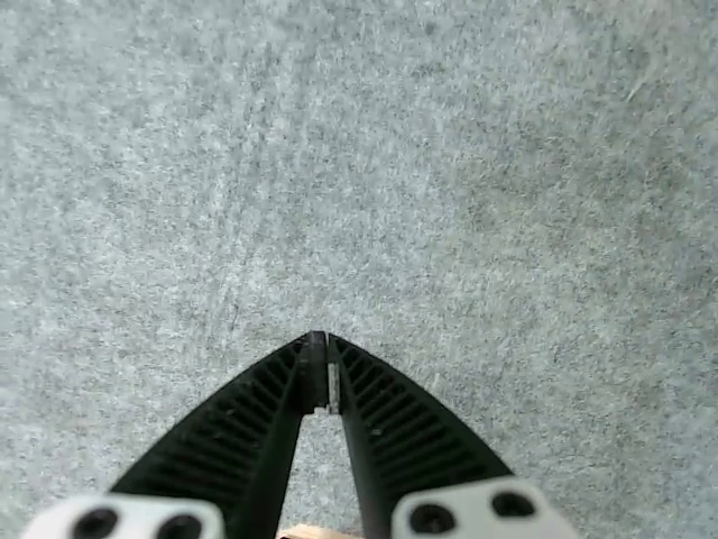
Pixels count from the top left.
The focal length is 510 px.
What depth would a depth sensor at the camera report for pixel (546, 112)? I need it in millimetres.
188 mm.
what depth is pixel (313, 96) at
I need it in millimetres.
186 mm.
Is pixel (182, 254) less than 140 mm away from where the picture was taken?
No.
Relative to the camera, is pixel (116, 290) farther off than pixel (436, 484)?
Yes.
